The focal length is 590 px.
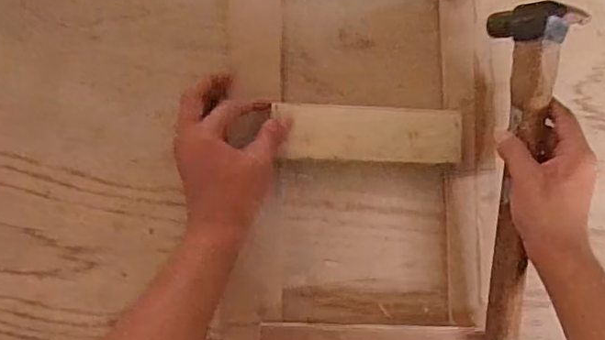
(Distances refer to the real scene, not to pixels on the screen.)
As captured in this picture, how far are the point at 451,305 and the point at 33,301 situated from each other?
1.200ft

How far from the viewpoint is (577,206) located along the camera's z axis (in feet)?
1.395

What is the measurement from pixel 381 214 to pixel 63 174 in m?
0.285

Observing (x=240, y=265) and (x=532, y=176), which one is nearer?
(x=532, y=176)

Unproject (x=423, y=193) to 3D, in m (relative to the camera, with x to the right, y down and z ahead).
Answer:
(0.114, 0.022, 0.542)

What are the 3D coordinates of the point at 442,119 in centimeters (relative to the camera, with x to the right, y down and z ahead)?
(12.8, -4.6, 52.4)

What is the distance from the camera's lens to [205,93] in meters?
0.508

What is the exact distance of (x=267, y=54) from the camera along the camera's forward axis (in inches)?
21.51

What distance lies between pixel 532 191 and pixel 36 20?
0.451 m

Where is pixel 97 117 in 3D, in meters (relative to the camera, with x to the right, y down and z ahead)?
(-0.182, -0.048, 0.550)

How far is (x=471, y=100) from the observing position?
0.543 metres

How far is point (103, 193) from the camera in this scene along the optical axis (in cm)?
53.8

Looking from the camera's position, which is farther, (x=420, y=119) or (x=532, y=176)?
(x=420, y=119)

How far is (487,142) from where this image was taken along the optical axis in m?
0.536

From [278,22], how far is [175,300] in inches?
10.79

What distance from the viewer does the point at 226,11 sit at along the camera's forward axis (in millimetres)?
553

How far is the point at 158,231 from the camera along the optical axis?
528mm

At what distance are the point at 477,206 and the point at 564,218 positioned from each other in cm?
11.8

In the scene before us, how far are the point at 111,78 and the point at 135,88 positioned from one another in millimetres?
23

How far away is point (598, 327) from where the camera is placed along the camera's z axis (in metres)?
0.393
